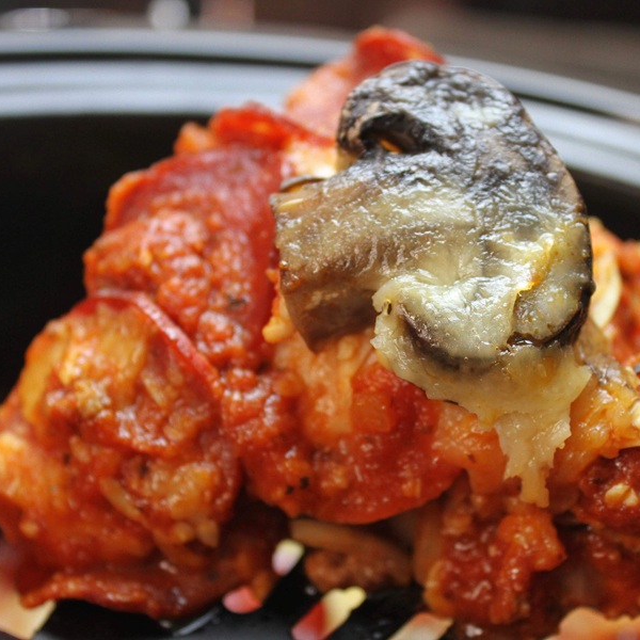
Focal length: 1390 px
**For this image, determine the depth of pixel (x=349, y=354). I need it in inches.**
6.1

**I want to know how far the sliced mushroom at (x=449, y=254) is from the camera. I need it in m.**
0.144

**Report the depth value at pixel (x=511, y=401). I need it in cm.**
14.3

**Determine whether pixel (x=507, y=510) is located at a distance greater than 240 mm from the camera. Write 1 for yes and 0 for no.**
0

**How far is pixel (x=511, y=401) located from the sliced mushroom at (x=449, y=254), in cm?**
1.6

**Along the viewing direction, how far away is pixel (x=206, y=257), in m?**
0.166

